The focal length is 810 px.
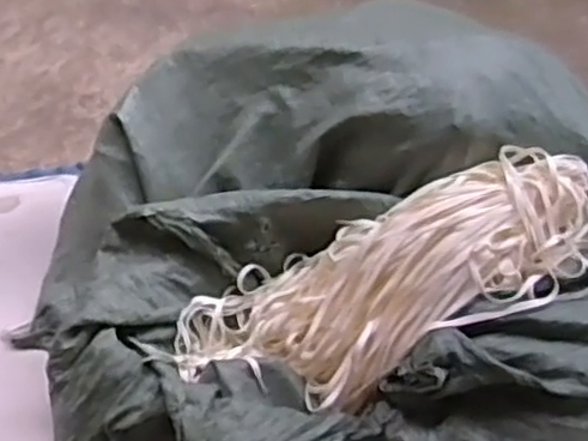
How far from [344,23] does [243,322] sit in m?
0.405

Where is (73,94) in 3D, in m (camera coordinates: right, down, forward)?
(-0.387, -0.223, 1.440)

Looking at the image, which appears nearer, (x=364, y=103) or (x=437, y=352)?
(x=437, y=352)

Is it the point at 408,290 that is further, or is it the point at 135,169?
the point at 135,169

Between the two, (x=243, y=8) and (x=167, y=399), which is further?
(x=243, y=8)

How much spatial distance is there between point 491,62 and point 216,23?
80.1 cm

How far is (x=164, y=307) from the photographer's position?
1.005m

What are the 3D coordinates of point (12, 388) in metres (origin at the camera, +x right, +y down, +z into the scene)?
(-0.353, 0.212, 1.032)

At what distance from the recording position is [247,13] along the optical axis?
1674 millimetres

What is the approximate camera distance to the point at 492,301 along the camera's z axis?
905mm

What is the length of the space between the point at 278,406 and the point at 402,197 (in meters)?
0.299

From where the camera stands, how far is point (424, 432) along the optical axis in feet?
3.075

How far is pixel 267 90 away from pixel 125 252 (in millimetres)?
275

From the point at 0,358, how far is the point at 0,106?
0.532 m

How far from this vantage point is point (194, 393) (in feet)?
2.917

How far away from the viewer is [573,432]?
0.927 m

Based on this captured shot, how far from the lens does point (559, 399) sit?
92.7 cm

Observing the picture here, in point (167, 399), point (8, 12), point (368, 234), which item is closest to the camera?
point (167, 399)

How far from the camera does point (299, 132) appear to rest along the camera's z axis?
1.032m

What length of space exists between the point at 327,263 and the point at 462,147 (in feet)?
0.715

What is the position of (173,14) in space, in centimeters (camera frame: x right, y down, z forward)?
(-24.2, -41.4, 164.1)

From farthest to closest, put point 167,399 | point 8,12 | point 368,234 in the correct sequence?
point 8,12
point 368,234
point 167,399

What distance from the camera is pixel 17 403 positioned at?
1.020 meters
